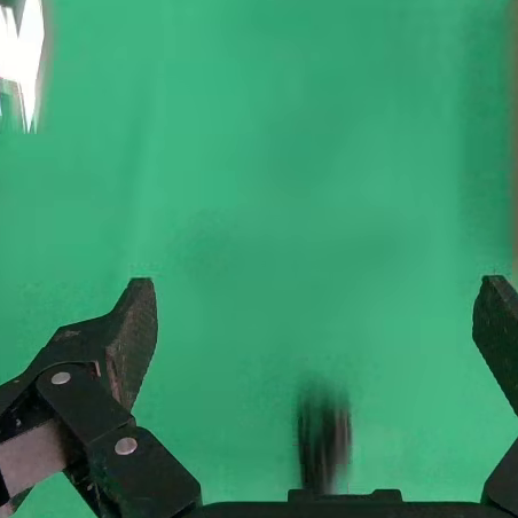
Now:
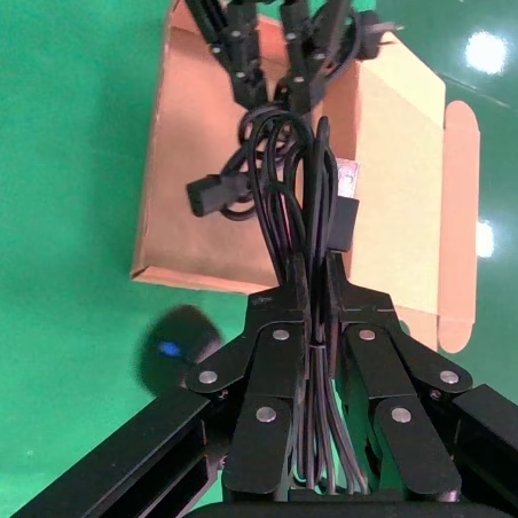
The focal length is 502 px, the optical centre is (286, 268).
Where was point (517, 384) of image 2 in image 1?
out of view
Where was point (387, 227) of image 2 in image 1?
out of view
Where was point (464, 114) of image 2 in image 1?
out of view
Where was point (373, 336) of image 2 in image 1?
on the gripper
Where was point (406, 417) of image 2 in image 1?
on the gripper
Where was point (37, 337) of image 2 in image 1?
[442, 279]
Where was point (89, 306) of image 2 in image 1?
[489, 244]
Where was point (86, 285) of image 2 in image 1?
[484, 221]
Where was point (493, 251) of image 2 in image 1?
out of view
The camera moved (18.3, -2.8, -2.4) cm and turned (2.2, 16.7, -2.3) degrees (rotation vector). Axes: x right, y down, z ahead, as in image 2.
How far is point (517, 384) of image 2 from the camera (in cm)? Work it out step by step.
Match in image 1: out of view, so can't triangulate
Estimated depth ≈ 58.4 cm
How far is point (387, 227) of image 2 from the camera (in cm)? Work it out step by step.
Match in image 1: out of view, so can't triangulate
Estimated depth ≈ 46.5 cm
